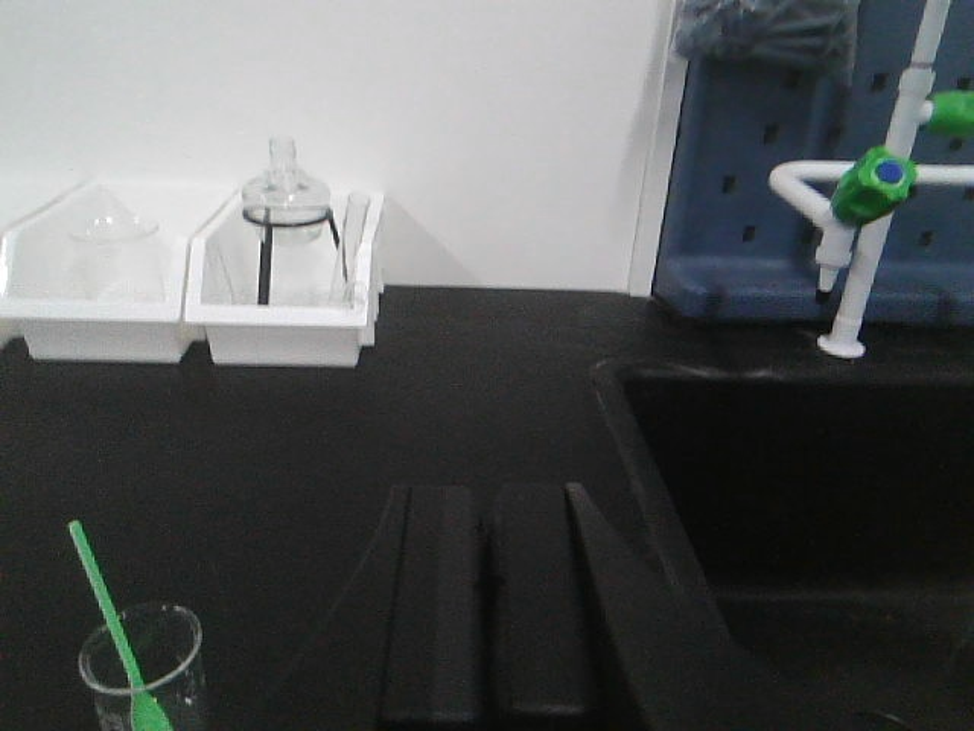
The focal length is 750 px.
Does the green knob @ 874,186 fit in 2 in of space side to side? (Y/N) Y
What's the camera's distance to the green knob @ 874,186 in inches? Digits only. 19
